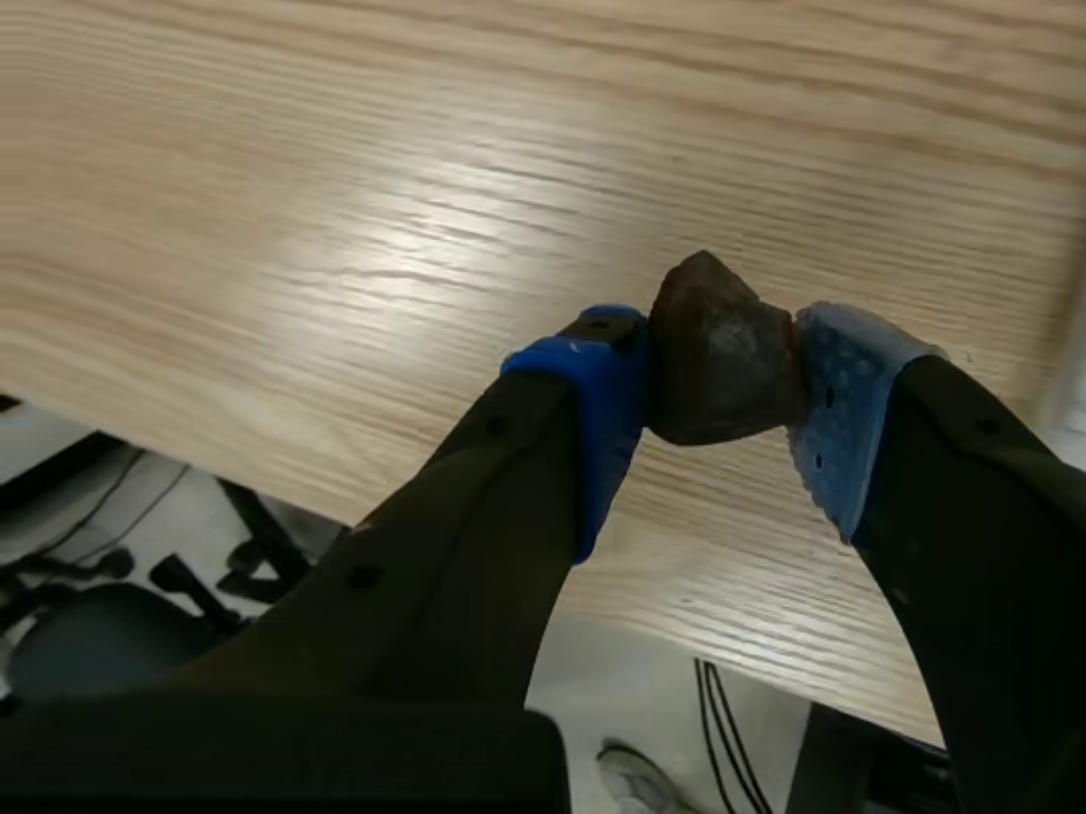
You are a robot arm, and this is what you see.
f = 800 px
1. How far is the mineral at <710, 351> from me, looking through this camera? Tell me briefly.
The camera is 0.123 m from the mineral at <710, 351>.
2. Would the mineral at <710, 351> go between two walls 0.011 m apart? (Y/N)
N.
